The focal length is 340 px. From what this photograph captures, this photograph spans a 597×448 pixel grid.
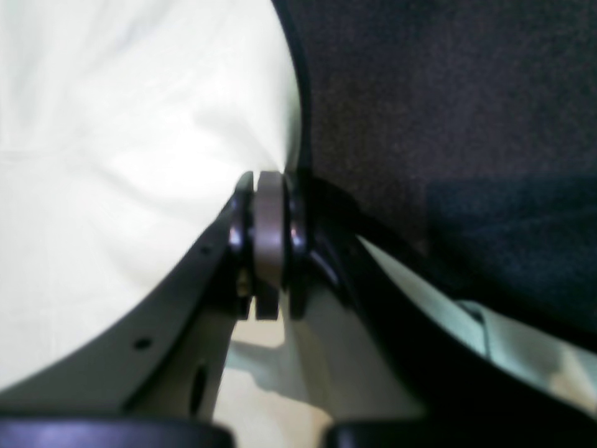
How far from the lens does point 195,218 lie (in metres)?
0.136

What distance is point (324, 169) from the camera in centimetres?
11.9

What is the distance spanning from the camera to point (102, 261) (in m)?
0.169

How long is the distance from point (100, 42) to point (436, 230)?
0.158 meters

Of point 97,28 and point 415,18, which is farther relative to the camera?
point 97,28

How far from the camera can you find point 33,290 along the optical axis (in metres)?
0.192

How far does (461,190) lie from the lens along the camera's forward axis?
0.105 m

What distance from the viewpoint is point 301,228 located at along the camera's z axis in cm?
9.0

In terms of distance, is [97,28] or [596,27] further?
[97,28]

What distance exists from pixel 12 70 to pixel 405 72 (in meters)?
0.201

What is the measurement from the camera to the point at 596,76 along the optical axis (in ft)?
0.297

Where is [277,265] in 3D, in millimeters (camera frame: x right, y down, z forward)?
(-6, 11, 92)

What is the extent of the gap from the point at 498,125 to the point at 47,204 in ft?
0.681

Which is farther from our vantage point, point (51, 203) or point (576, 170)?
point (51, 203)

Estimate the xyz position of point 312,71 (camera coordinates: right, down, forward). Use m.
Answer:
(0.004, -0.051, 0.115)

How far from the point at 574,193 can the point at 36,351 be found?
26.3 cm

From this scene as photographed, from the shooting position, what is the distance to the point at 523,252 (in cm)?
10.2

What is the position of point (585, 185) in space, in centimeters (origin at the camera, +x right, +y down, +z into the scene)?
(7.5, -1.0, 9.5)

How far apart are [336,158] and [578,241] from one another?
0.071 m

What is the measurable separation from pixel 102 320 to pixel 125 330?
141 mm

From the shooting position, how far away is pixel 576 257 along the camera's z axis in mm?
98
